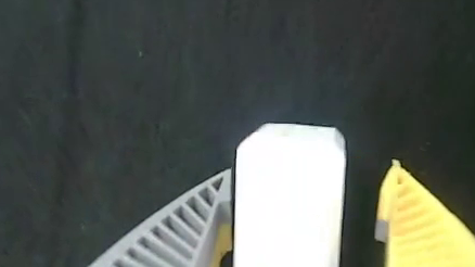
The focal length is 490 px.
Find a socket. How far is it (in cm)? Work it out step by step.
Pixel: (287, 256)
Edge pixels: (234, 248), (340, 251)
Span in the image = sqrt((340 - 234)**2 + (251 - 248)**2) = 106 px
Real span ~ 2.2 cm
Depth = focal length * real span / span in the image = 490 * 2.2 / 106 = 10.2 cm
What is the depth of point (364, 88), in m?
0.134
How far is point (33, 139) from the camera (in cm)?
13.5
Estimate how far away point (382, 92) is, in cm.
13.4
